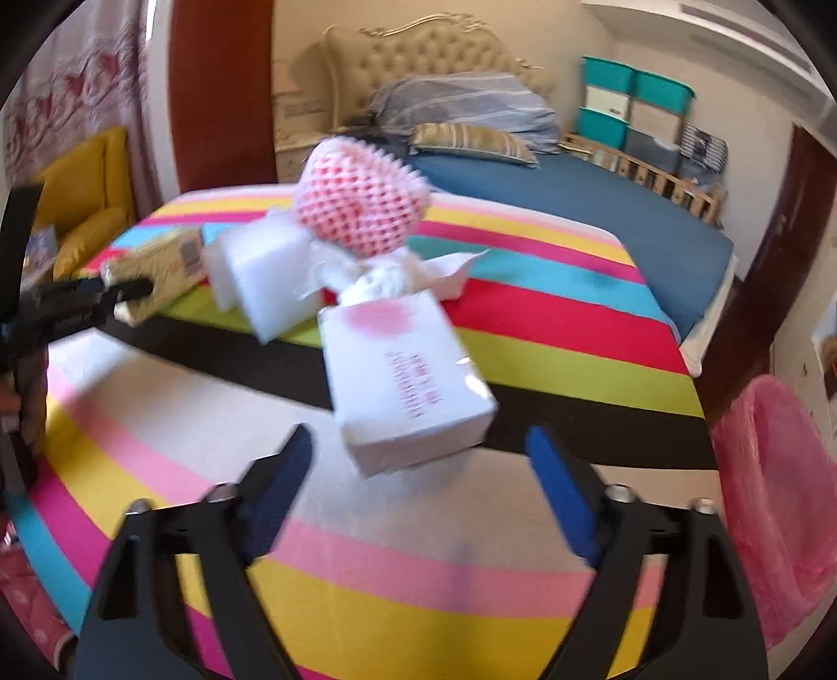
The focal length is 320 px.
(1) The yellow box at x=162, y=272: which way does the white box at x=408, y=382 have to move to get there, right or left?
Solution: left
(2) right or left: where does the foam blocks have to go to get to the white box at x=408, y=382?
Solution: right
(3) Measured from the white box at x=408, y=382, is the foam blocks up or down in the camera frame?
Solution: up
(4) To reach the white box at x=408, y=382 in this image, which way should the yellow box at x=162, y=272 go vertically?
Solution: down
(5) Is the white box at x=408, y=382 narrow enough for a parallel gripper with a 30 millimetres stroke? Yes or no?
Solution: no
